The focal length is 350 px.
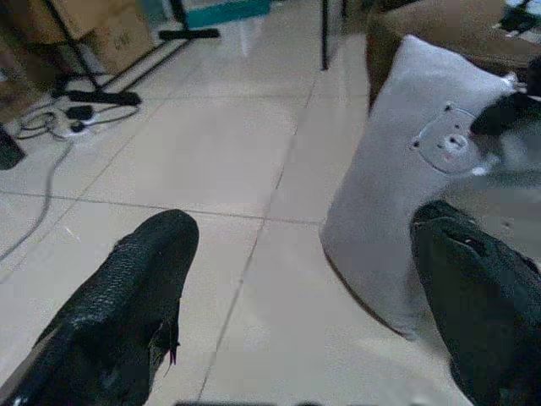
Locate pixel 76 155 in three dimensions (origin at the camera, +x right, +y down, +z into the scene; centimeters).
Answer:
(-64.7, -15.7, 113.2)

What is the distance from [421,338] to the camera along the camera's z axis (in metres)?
0.566

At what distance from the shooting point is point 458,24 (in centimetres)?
49.3

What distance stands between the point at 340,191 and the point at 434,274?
52.6cm

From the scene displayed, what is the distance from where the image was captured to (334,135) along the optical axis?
98.5cm

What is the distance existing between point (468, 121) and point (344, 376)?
1.359 ft

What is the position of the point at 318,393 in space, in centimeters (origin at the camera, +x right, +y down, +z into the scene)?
(6.9, 29.6, 53.6)

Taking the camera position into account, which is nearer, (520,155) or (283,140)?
(520,155)

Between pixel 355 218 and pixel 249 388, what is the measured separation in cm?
32.2

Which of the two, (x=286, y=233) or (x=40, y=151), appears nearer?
(x=286, y=233)

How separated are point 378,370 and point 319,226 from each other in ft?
1.046

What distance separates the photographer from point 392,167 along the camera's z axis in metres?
0.472

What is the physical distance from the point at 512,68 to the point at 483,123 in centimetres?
12.1

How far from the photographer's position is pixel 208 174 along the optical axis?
95.6 centimetres

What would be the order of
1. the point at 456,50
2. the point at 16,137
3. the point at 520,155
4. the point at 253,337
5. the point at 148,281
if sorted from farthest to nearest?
the point at 16,137 → the point at 253,337 → the point at 456,50 → the point at 520,155 → the point at 148,281

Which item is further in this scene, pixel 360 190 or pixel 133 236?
pixel 360 190

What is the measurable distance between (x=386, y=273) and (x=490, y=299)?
0.477 meters

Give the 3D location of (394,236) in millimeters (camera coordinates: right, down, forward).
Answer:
(168, 46, 483)

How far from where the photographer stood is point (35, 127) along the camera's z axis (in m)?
1.317

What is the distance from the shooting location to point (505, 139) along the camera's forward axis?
0.376m

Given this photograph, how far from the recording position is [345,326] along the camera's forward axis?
60.3 cm

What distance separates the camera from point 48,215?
0.943 metres

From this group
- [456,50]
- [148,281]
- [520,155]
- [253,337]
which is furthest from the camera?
[253,337]
